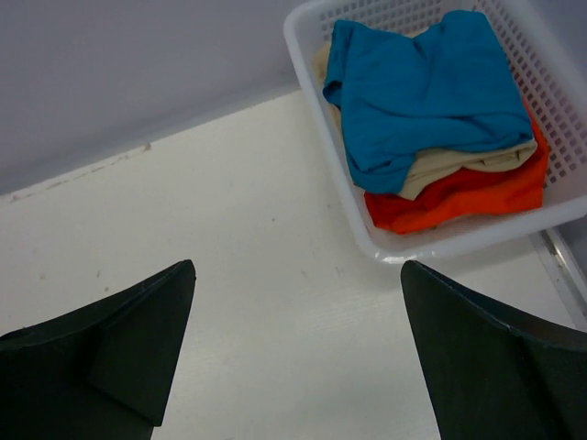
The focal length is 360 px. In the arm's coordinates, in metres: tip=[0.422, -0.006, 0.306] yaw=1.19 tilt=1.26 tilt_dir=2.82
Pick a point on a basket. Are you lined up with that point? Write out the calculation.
Basket: at (545, 73)
Going straight down, the gripper lands at: (347, 331)
Gap right in the picture ≈ 0.226 m
Gap up in the picture ≈ 0.249 m
Picture right, in the arm's axes = (cos(yaw), sin(yaw)) = (cos(1.19), sin(1.19)) = (0.372, 0.928)
Picture up, in the arm's axes = (-sin(yaw), cos(yaw)) = (-0.928, 0.372)
Move = gap right × picture right + gap up × picture up = 0.226 × (0.372, 0.928) + 0.249 × (-0.928, 0.372) = (-0.147, 0.302) m
Goal = tip + move = (0.422, -0.006) + (-0.147, 0.302) = (0.275, 0.296) m
Length of the move = √((-0.147)² + 0.302²) = 0.336 m
Lined up (within 0.02 m)? 0.336 ≥ 0.02, so no
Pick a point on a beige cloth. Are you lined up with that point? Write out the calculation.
Beige cloth: at (435, 164)
Going straight down, the gripper lands at: (347, 331)
Gap right in the picture ≈ 0.104 m
Gap up in the picture ≈ 0.158 m
Picture right, in the arm's axes = (cos(yaw), sin(yaw)) = (cos(1.19), sin(1.19)) = (0.372, 0.928)
Picture up, in the arm's axes = (-sin(yaw), cos(yaw)) = (-0.928, 0.372)
Move = gap right × picture right + gap up × picture up = 0.104 × (0.372, 0.928) + 0.158 × (-0.928, 0.372) = (-0.108, 0.155) m
Goal = tip + move = (0.422, -0.006) + (-0.108, 0.155) = (0.314, 0.149) m
Length of the move = √((-0.108)² + 0.155²) = 0.189 m
Lined up (within 0.02 m)? 0.189 ≥ 0.02, so no
